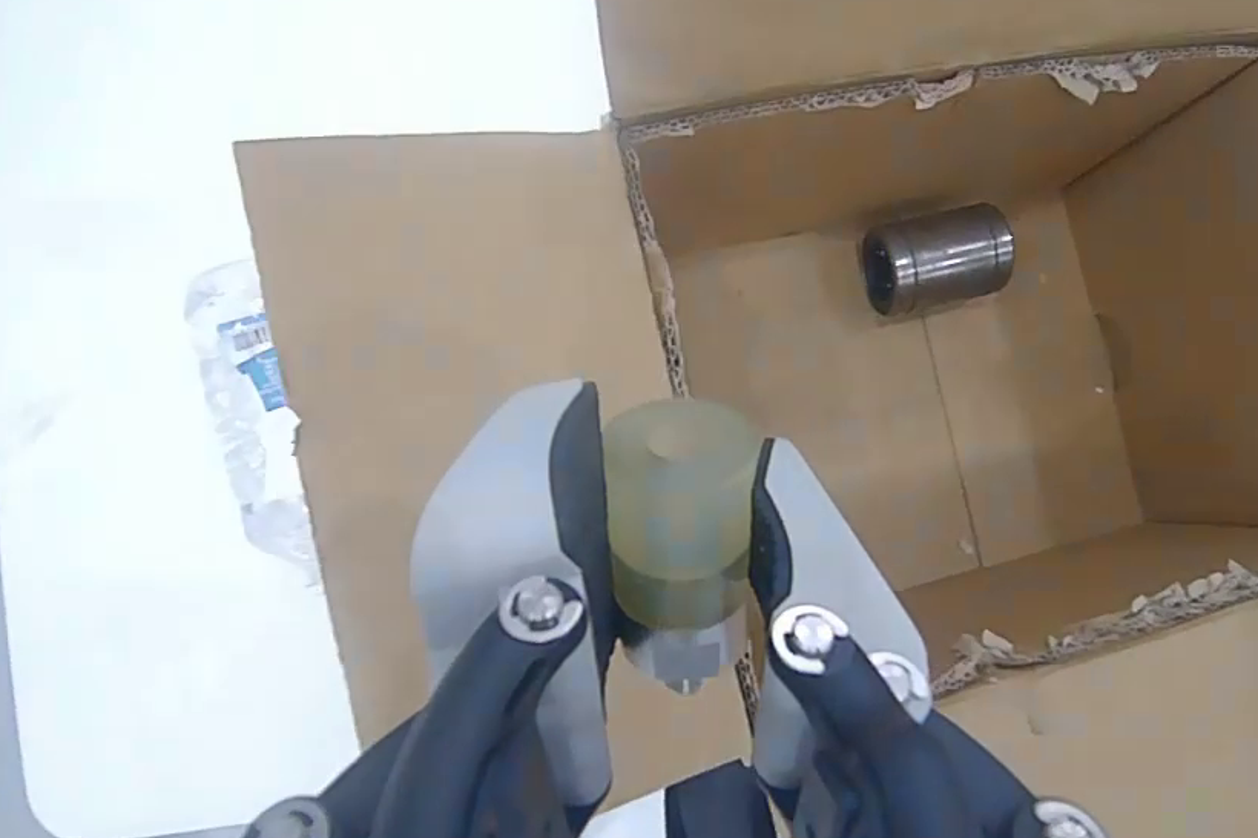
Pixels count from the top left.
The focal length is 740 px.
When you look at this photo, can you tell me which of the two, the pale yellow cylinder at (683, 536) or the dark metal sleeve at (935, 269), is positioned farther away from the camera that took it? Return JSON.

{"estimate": "dark metal sleeve"}

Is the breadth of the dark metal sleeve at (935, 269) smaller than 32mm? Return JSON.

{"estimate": false}

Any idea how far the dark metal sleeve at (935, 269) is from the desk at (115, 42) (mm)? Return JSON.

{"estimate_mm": 471}

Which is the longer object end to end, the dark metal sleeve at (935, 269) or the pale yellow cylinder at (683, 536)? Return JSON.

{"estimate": "dark metal sleeve"}

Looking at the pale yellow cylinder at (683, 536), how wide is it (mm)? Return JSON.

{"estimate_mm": 22}

